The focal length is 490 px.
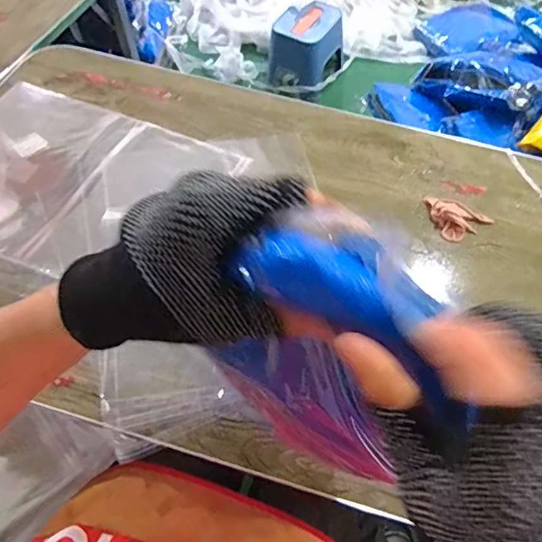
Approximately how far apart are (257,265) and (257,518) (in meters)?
0.403

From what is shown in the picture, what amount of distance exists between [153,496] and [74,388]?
0.151 m

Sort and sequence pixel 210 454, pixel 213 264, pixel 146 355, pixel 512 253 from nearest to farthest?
pixel 213 264 < pixel 210 454 < pixel 146 355 < pixel 512 253

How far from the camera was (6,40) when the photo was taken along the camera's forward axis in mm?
957

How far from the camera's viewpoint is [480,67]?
1247 mm

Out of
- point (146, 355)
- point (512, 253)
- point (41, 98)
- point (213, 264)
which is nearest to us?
point (213, 264)

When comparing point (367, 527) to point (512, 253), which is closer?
point (367, 527)

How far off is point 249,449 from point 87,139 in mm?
552

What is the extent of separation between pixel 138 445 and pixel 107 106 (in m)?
0.585

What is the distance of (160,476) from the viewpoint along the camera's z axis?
1.804 ft

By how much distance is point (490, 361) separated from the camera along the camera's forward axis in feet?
0.449

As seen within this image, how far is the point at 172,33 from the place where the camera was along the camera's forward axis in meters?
1.621

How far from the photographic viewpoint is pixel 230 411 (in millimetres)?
548

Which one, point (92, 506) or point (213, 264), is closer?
point (213, 264)

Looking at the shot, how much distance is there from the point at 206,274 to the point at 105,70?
2.635 feet

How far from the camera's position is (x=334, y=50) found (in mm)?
1594

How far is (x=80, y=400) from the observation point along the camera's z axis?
57.0 cm

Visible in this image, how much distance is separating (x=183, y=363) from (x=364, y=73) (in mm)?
1419

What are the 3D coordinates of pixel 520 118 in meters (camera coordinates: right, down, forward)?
(0.680, -0.399, 1.286)

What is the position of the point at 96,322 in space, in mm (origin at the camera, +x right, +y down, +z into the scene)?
(-83, 28, 250)

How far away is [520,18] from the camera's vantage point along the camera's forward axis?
58.39 inches

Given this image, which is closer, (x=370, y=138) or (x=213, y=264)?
(x=213, y=264)

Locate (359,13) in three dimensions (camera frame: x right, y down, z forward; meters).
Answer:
(0.332, -0.896, 1.793)
